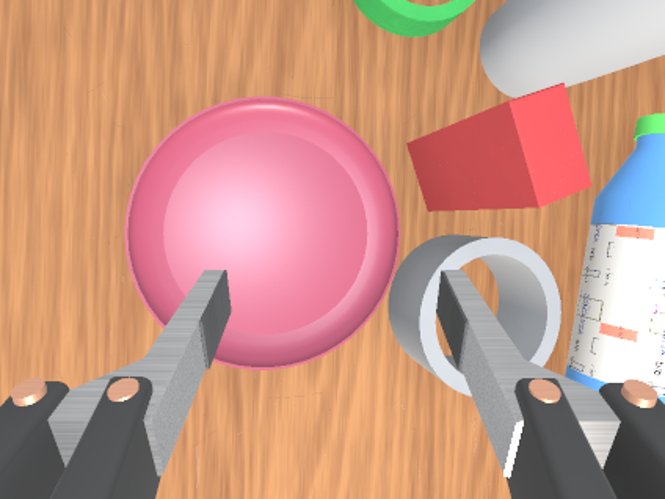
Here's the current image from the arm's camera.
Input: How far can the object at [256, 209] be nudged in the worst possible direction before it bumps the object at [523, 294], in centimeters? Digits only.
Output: 0.7
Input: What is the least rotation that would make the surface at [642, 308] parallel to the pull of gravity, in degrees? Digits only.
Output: 49
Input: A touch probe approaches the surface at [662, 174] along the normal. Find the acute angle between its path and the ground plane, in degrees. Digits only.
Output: 44
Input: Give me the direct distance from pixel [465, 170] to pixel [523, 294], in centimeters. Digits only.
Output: 10.5
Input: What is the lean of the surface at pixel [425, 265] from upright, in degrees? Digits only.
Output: 0
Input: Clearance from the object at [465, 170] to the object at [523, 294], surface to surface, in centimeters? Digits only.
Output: 1.9
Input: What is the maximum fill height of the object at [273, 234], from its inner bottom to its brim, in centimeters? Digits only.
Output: 1.2
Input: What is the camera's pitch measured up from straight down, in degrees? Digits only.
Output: 15
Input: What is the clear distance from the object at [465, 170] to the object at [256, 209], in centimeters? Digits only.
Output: 2.5
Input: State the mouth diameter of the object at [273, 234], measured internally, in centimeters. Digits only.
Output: 16.0
